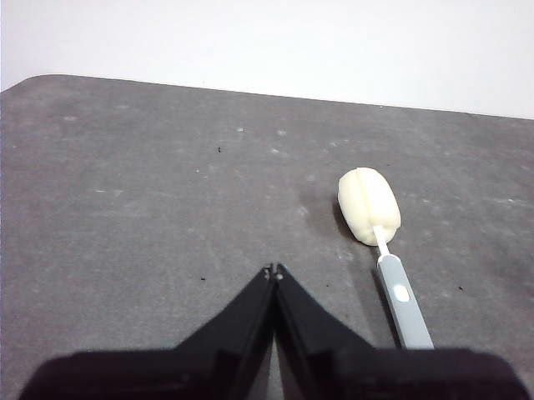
What's the move from fingertips to the grey handle seen at (412,331), per gripper axis?
Options: 9.3 centimetres to the left, 9.9 centimetres up, 9.3 centimetres forward | 9.3 centimetres to the left, 9.9 centimetres down, 9.3 centimetres forward | 9.3 centimetres to the right, 9.9 centimetres down, 9.3 centimetres forward | 9.3 centimetres to the right, 9.9 centimetres up, 9.3 centimetres forward
-> 9.3 centimetres to the right, 9.9 centimetres down, 9.3 centimetres forward
